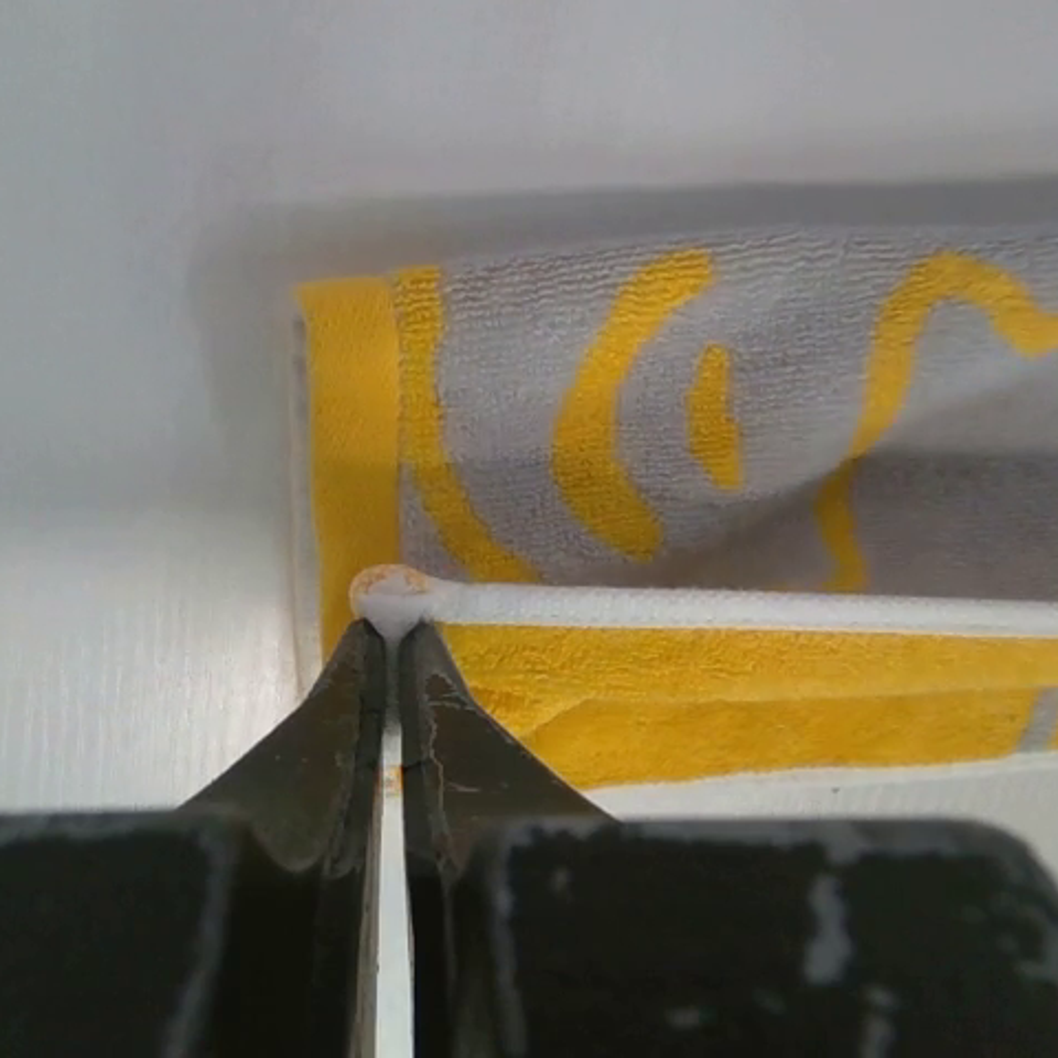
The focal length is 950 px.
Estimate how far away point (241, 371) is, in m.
0.165
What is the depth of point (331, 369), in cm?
16.0
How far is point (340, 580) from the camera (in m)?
0.169
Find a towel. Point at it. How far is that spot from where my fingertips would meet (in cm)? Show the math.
Where the fingertips would meet: at (393, 645), depth ≈ 14.9 cm
Towel: at (843, 497), depth ≈ 18.5 cm
Ahead = object depth - fingertip depth = 18.5 - 14.9 = 3.6 cm
Right of the fingertips ≈ 8.8 cm
Down from the fingertips ≈ -2.5 cm
Straight-line distance = sqrt(ahead^2 + right^2 + down^2) = sqrt(3.6^2 + 8.8^2 + (-2.5)^2) = 9.8 cm
